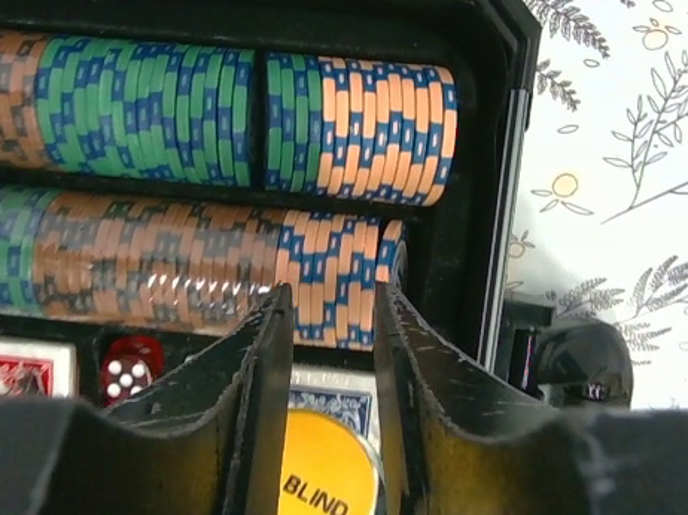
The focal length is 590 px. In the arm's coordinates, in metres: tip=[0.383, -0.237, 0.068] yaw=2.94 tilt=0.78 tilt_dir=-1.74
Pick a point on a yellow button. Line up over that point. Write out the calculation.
Yellow button: at (328, 477)
Going straight down, the gripper lands at: (332, 294)
Offset right in the picture ~ -0.002 m
Offset up in the picture ~ -0.057 m
Picture right, in the arm's axes = (cos(yaw), sin(yaw)) = (cos(2.94), sin(2.94)) = (-0.980, 0.200)
Picture up, in the arm's axes = (-sin(yaw), cos(yaw)) = (-0.200, -0.980)
Move = offset right * picture right + offset up * picture up = -0.002 * (-0.980, 0.200) + (-0.057) * (-0.200, -0.980) = (0.013, 0.055) m
Target = tip + move = (0.383, -0.237) + (0.013, 0.055) = (0.396, -0.182) m
Length of the move = sqrt(0.013**2 + 0.055**2) = 0.057 m
Already lined up (within 0.02 m)? 0.057 >= 0.02, so no
